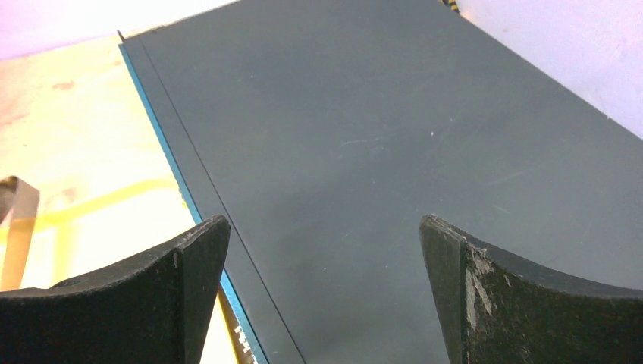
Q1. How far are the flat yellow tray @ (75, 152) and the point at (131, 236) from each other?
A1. Just about 114 millimeters.

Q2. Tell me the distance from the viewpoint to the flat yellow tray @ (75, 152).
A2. Maybe 292 millimeters.

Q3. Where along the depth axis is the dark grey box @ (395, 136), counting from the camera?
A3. Roughly 238 millimeters.

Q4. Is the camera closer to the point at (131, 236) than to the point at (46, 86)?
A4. yes

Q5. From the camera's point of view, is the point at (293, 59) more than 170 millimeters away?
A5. yes

